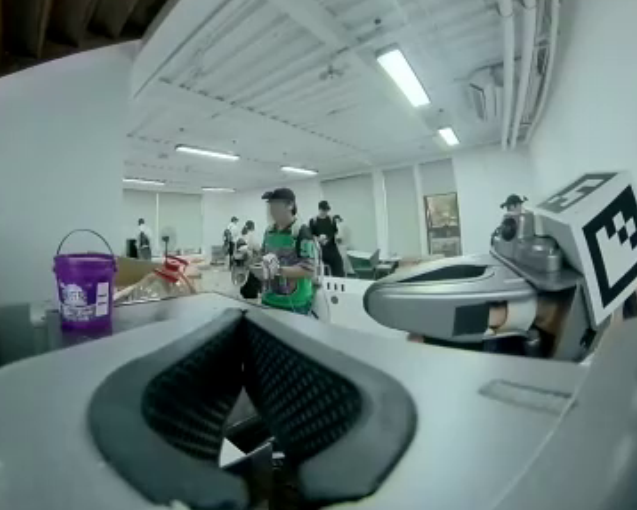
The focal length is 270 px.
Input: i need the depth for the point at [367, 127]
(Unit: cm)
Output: 395.3 centimetres
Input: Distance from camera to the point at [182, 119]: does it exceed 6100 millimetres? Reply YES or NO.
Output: NO
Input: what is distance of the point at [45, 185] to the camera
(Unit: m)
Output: 0.961 metres
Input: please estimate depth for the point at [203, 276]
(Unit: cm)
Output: 479.5 centimetres
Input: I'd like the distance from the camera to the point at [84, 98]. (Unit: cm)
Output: 103.2 centimetres
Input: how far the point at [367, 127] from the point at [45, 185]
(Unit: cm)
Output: 412.8 centimetres
